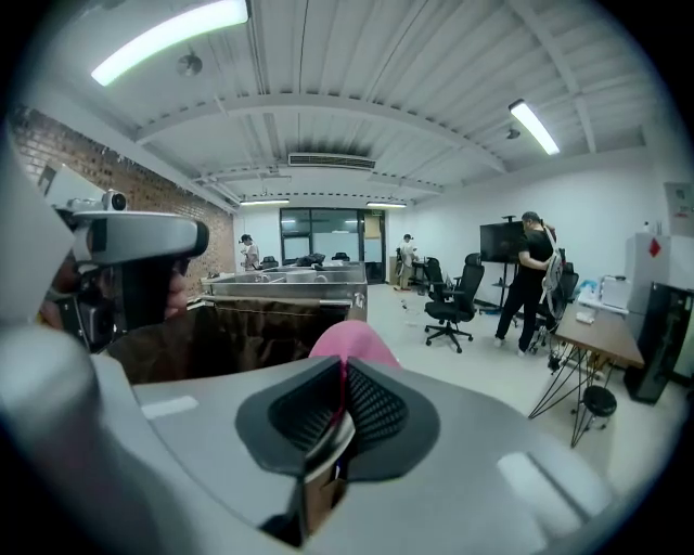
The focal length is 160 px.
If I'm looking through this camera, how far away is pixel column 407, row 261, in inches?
Depth: 169.6 in.
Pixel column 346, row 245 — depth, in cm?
502.9 cm from the camera.
